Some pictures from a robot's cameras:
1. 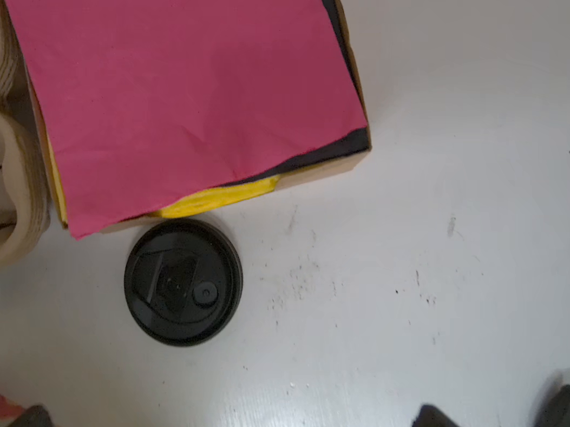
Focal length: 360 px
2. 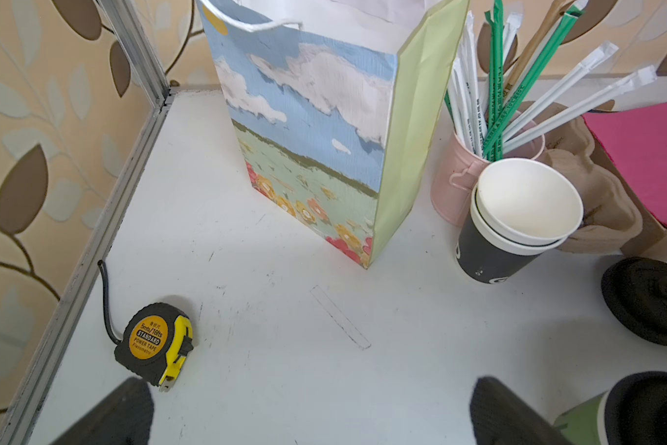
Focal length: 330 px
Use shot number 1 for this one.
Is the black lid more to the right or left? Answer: left
